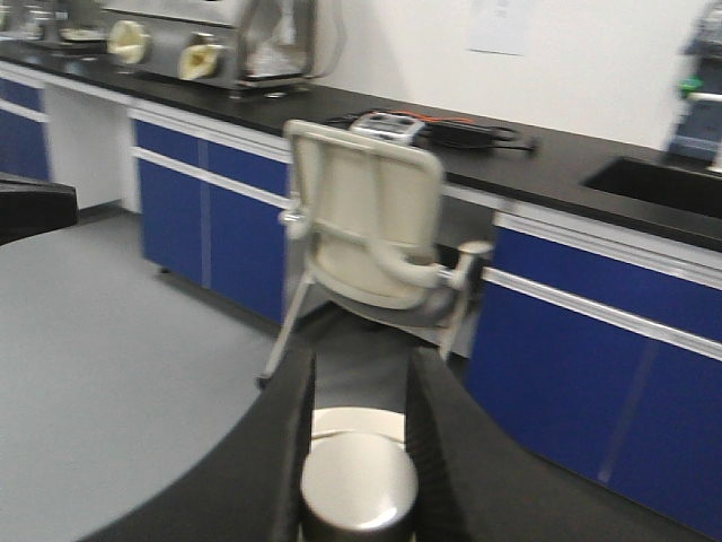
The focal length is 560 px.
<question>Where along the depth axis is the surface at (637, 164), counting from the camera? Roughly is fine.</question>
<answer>5 feet.</answer>
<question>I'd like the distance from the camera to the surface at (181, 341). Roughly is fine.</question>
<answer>6 feet.</answer>
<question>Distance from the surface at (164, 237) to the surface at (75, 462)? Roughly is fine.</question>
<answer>3 feet.</answer>
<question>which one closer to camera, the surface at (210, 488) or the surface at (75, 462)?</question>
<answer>The surface at (210, 488).</answer>
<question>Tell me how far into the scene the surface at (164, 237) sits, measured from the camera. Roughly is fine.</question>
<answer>7 feet.</answer>
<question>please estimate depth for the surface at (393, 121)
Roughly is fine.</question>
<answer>5 feet.</answer>
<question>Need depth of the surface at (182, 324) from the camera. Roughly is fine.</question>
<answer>7 feet.</answer>
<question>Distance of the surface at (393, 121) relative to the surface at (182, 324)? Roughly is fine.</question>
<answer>3 feet.</answer>
